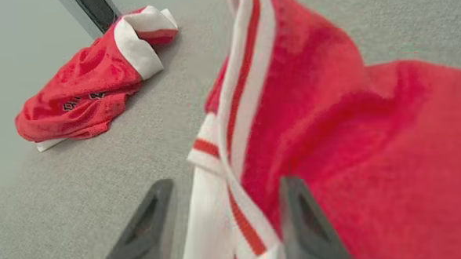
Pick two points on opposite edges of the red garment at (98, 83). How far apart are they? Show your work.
Real size ≈ 19.0 cm
Edge pixels: (39, 142), (170, 14)
Size in pixels = √((170 - 39)² + (142 - 14)²) = 183 px
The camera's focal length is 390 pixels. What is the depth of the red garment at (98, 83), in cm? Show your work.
Distance from the camera = focal length × real size / size in pixels = 390 × 19.0 / 183 = 40.5 cm
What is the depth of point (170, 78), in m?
0.367
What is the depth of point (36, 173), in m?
0.409
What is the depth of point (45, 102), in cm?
38.6
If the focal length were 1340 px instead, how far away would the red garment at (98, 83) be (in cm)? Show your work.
Distance from the camera = focal length × real size / size in pixels = 1340 × 19.0 / 183 = 139.1 cm
